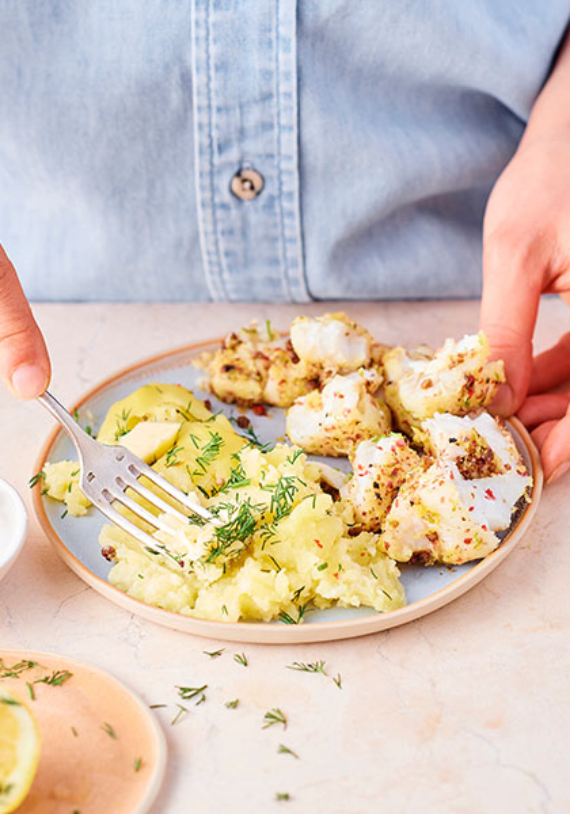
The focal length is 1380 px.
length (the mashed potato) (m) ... 0.153
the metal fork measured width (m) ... 0.028
